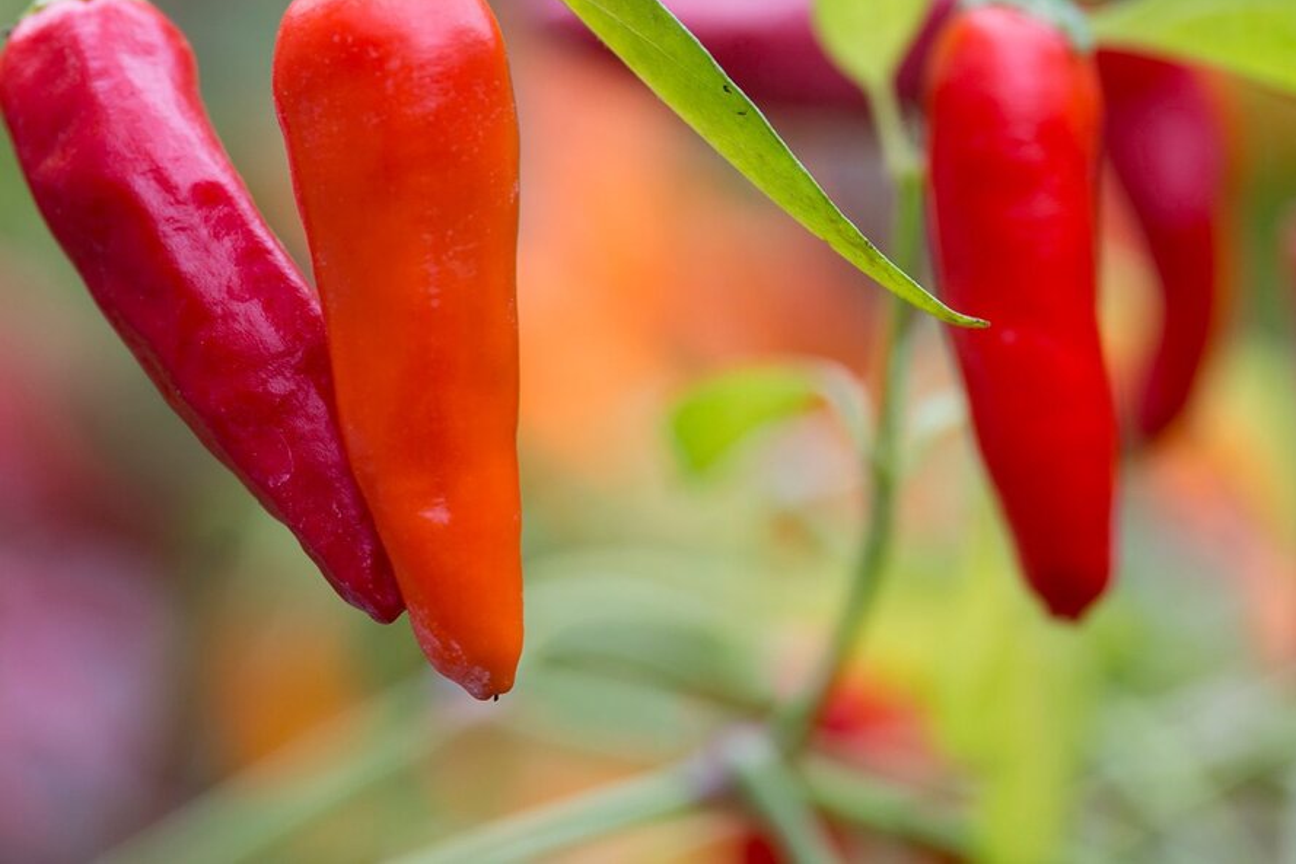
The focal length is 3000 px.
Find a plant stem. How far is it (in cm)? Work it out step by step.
Pixel: (876, 450)
Opposite edges: (798, 749), (892, 104)
Size in the image = sqrt((892 - 798)**2 + (749 - 104)**2) = 652 px
Real size ~ 6.1 cm
Depth = focal length * real size / size in the image = 3000 * 6.1 / 652 = 28.1 cm
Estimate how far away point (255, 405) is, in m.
0.22
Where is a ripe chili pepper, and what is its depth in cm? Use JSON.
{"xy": [420, 281], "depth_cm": 21.1}
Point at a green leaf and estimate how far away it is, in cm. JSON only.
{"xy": [653, 51], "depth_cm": 21.1}
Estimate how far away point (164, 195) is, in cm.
21.8
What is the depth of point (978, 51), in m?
0.24
